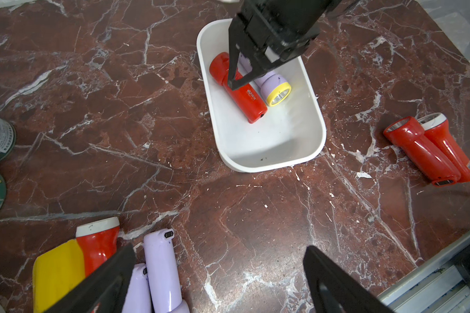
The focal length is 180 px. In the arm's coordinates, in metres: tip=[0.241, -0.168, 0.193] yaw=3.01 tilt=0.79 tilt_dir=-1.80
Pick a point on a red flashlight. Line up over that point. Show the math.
Red flashlight: pixel (248, 100)
Going straight down, the gripper lands at: (207, 229)
Gap right in the image: about 0.063 m
Gap up in the image: about 0.188 m
Image right, in the arm's axes = (cos(yaw), sin(yaw)) = (cos(3.01), sin(3.01)) = (-0.991, 0.131)
Image up, in the arm's axes = (-sin(yaw), cos(yaw)) = (-0.131, -0.991)
Move = gap right * image right + gap up * image up = 0.063 * (-0.991, 0.131) + 0.188 * (-0.131, -0.991) = (-0.087, -0.178) m
Target = tip + move = (0.241, -0.168) + (-0.087, -0.178) = (0.154, -0.346) m
Length of the move = sqrt((-0.087)^2 + (-0.178)^2) = 0.198 m
Lined up already (within 0.02 m)? 0.198 >= 0.02, so no
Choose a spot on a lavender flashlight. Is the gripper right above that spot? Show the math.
Lavender flashlight: pixel (168, 301)
Going straight down, the gripper lands at: (207, 229)
Gap right in the image: about -0.048 m
Gap up in the image: about -0.074 m
Image right, in the arm's axes = (cos(yaw), sin(yaw)) = (cos(3.01), sin(3.01)) = (-0.991, 0.131)
Image up, in the arm's axes = (-sin(yaw), cos(yaw)) = (-0.131, -0.991)
Move = gap right * image right + gap up * image up = -0.048 * (-0.991, 0.131) + (-0.074) * (-0.131, -0.991) = (0.057, 0.067) m
Target = tip + move = (0.241, -0.168) + (0.057, 0.067) = (0.298, -0.101) m
Length of the move = sqrt(0.057^2 + 0.067^2) = 0.088 m
Lined up (within 0.02 m)? 0.088 >= 0.02, so no
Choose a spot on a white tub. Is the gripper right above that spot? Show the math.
White tub: pixel (284, 139)
Going straight down, the gripper lands at: (207, 229)
Gap right in the image: about 0.137 m
Gap up in the image: about 0.141 m
Image right, in the arm's axes = (cos(yaw), sin(yaw)) = (cos(3.01), sin(3.01)) = (-0.991, 0.131)
Image up, in the arm's axes = (-sin(yaw), cos(yaw)) = (-0.131, -0.991)
Move = gap right * image right + gap up * image up = 0.137 * (-0.991, 0.131) + 0.141 * (-0.131, -0.991) = (-0.154, -0.122) m
Target = tip + move = (0.241, -0.168) + (-0.154, -0.122) = (0.087, -0.290) m
Length of the move = sqrt((-0.154)^2 + (-0.122)^2) = 0.196 m
Lined up (within 0.02 m)? 0.196 >= 0.02, so no
